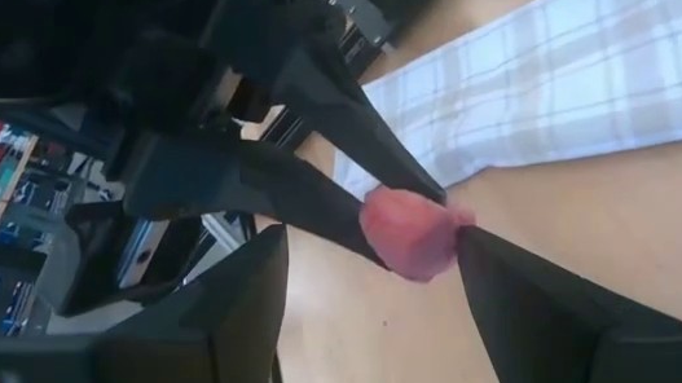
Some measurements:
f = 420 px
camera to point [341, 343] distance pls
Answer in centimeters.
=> Roughly 39.1 centimeters
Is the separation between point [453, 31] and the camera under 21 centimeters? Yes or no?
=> No
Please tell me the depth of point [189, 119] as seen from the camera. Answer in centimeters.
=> Roughly 13.3 centimeters
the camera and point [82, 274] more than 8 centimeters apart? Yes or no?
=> Yes
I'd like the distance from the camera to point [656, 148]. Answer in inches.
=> Roughly 10.1 inches
